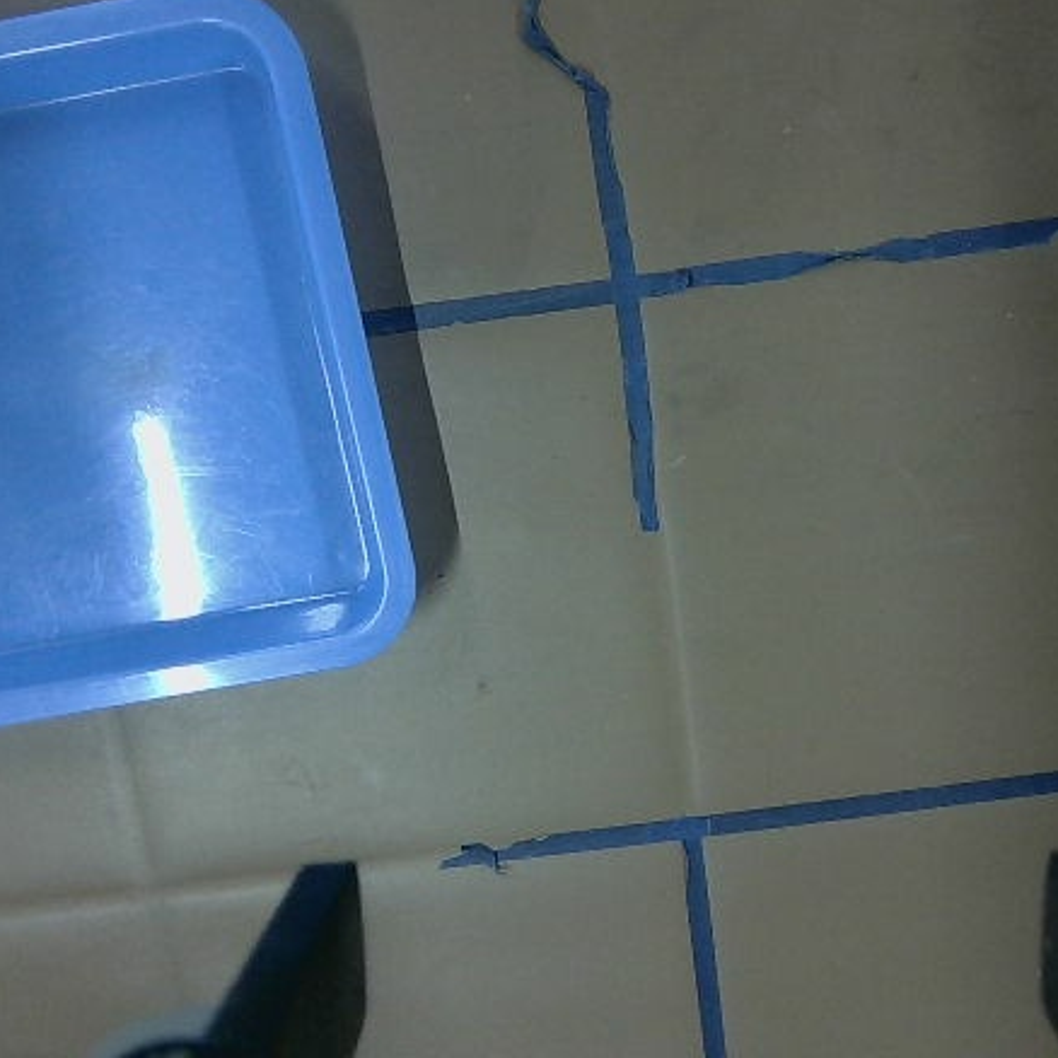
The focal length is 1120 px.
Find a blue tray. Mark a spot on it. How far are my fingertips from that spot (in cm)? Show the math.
Where the fingertips would meet: at (696, 883), depth ≈ 16.0 cm
Blue tray: at (117, 491), depth ≈ 47.0 cm
Forward = object depth - fingertip depth = 47.0 - 16.0 = 31.0 cm
Right of the fingertips ≈ -21.9 cm
Down from the fingertips ≈ -5.2 cm
Straight-line distance = √(forward² + right² + down²) = √(31.0² + (-21.9)² + (-5.2)²) = 38.3 cm
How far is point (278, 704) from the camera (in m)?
0.49
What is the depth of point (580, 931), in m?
0.51
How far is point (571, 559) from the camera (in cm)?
47.6
